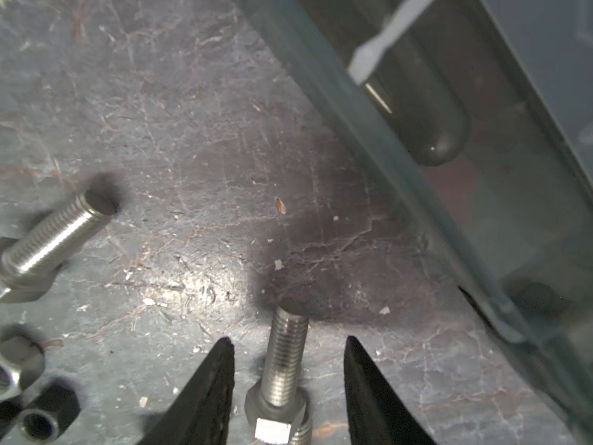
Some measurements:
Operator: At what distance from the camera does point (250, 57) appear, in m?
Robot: 0.093m
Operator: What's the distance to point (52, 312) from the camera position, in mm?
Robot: 119mm
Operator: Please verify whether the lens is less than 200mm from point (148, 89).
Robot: yes
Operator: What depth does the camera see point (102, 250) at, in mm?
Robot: 111mm
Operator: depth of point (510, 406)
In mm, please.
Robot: 128mm
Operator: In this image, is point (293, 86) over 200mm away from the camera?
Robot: no
